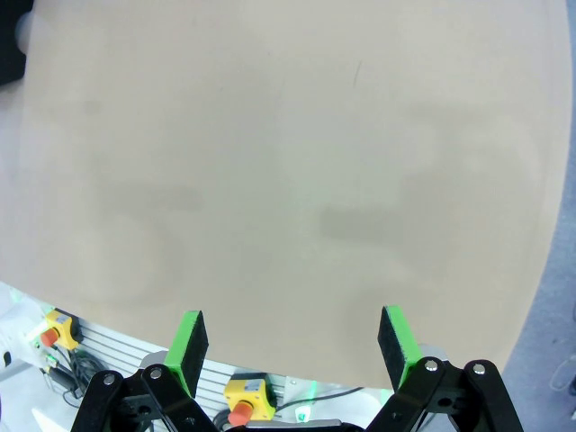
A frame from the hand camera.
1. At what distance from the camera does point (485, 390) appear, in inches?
2.8in
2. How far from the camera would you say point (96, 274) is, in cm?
41.2cm
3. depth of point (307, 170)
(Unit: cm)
31.7cm
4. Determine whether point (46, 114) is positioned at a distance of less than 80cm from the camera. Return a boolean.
true
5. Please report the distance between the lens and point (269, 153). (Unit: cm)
31.9cm
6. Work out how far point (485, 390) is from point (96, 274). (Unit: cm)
47.5cm
